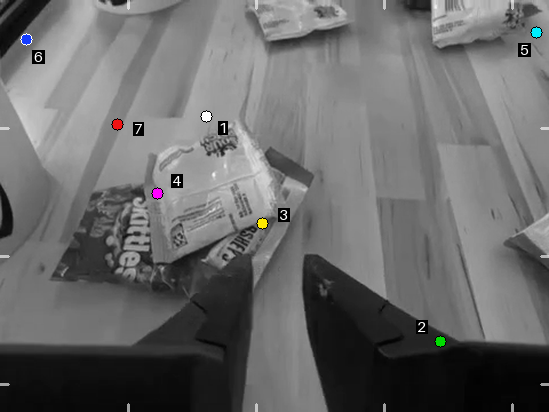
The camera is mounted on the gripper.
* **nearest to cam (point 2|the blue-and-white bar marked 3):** Point 2.
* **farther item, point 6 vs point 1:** Point 6.
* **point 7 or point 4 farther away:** Point 7.
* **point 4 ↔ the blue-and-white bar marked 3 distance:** 67 millimetres.
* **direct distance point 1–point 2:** 241 millimetres.
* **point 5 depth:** 338 millimetres.
